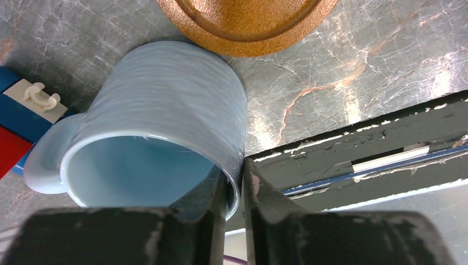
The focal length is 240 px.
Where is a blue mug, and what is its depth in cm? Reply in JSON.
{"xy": [166, 99], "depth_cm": 11.3}
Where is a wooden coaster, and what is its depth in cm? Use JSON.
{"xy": [248, 22], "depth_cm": 14.1}
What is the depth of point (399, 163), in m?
0.24
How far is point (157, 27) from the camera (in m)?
0.15
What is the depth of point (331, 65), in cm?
16.8
